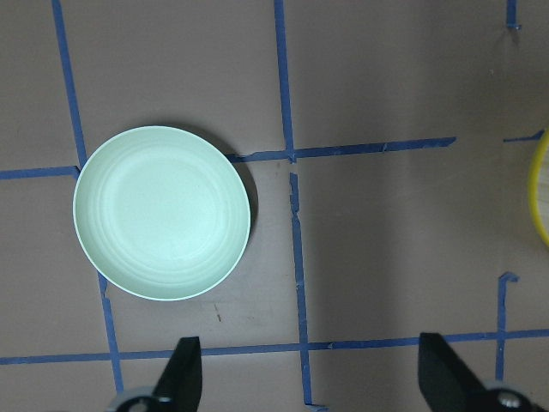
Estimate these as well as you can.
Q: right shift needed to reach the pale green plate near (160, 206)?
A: no
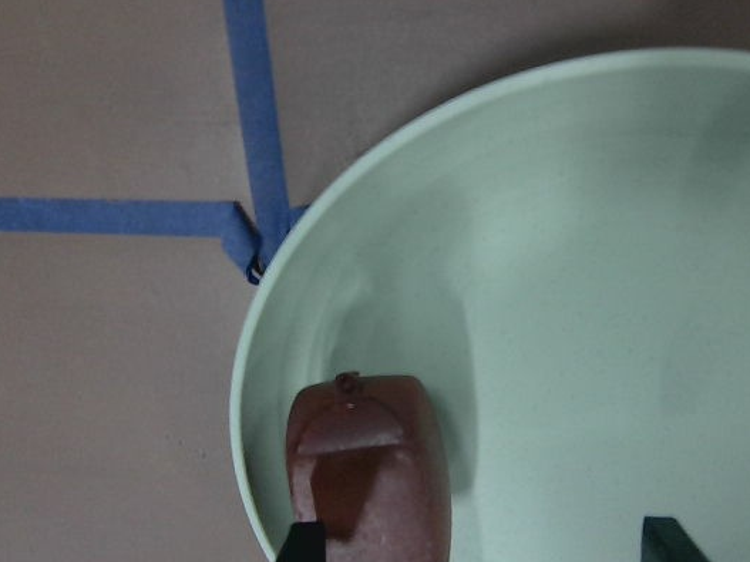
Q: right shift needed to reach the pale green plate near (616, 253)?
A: yes
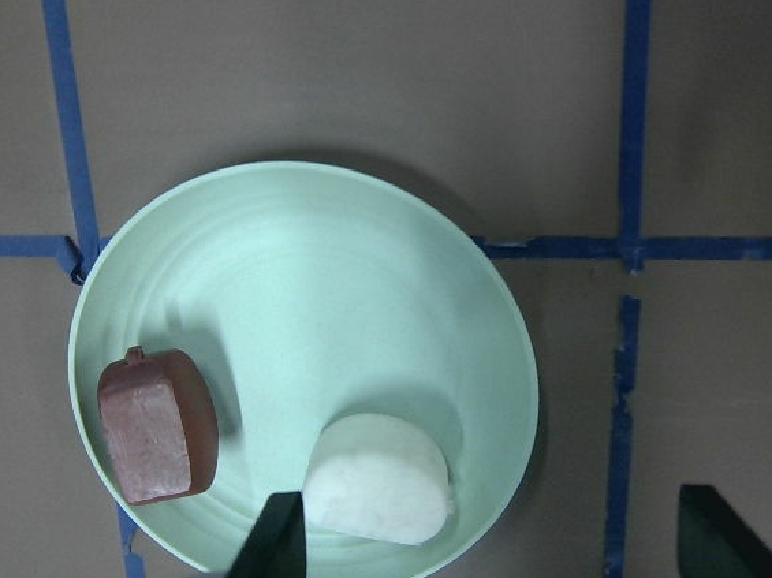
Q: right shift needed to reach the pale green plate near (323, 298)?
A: no
